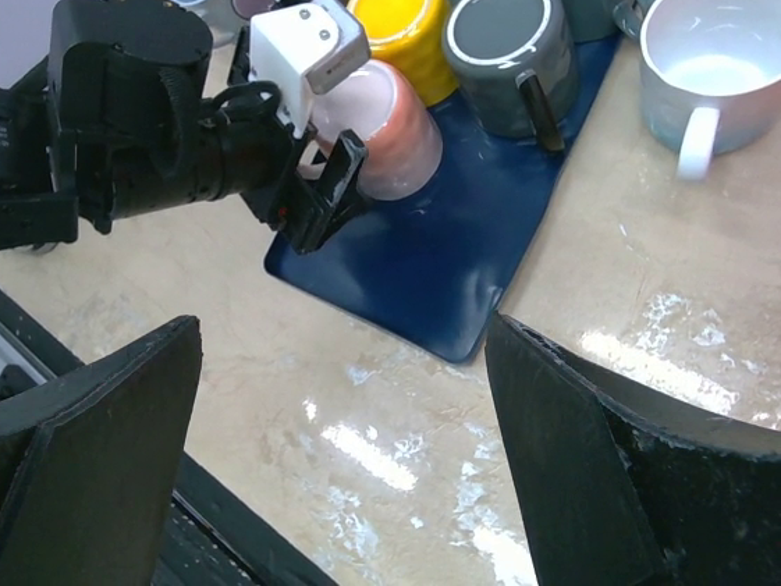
Input: To avoid the dark blue tray at pixel (423, 266), does the gripper go right or left?
Output: left
Input: Given a maximum fingertip travel of 60 centimeters, is the yellow mug at pixel (401, 7) within reach of the gripper?
Output: yes
Input: Holding the dark grey mug at pixel (510, 53) in place, would the gripper need a rightward shift to come in line with it?
Output: yes
Input: If the gripper moves 40 centimeters straight forward, do its fingertips undershoot the position level with the dark blue tray at pixel (423, 266)?
Output: no
Input: To get the dark blue tray at pixel (423, 266) onto the yellow mug at pixel (401, 7), is the required image direction down or up?
Output: up
Input: To head to the dark grey mug at pixel (510, 53), should the dark blue tray at pixel (423, 266) move down or up in the image?
Output: up
